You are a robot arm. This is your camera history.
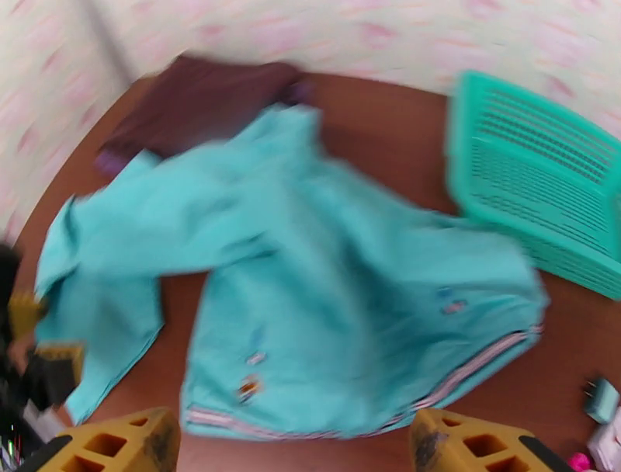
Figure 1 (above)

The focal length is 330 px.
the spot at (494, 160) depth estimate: 39 centimeters
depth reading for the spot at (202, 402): 29 centimeters
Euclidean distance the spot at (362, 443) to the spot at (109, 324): 32 centimeters
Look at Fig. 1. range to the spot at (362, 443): 26 centimeters
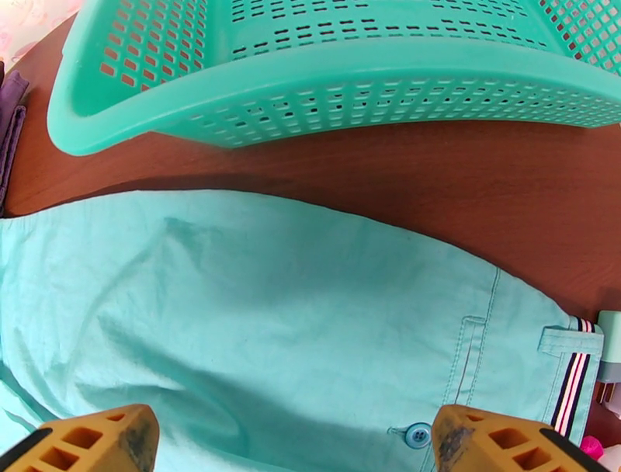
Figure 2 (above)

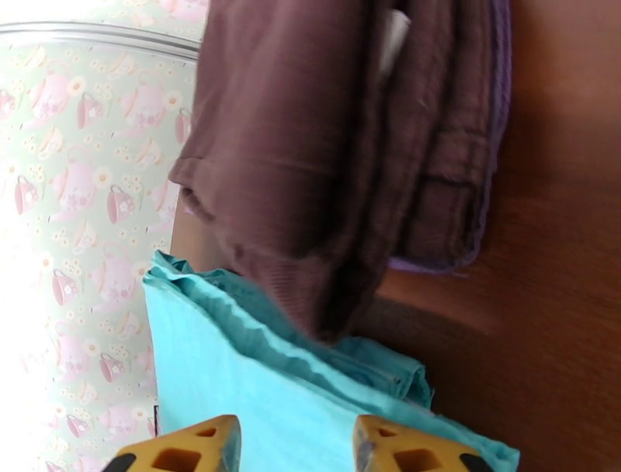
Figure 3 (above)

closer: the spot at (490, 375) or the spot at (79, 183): the spot at (490, 375)
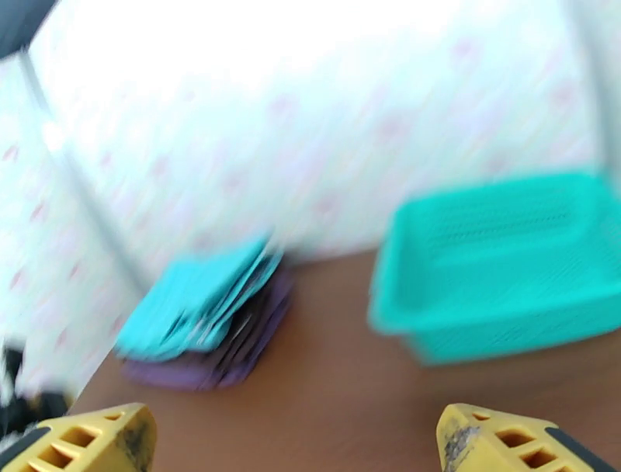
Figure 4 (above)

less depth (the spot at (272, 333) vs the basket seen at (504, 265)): the basket seen at (504, 265)
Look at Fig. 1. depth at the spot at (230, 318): 32 centimeters
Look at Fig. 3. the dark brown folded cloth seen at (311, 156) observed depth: 8 centimeters
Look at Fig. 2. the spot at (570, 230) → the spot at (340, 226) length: 15 centimeters
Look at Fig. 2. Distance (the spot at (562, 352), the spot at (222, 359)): 20 centimeters
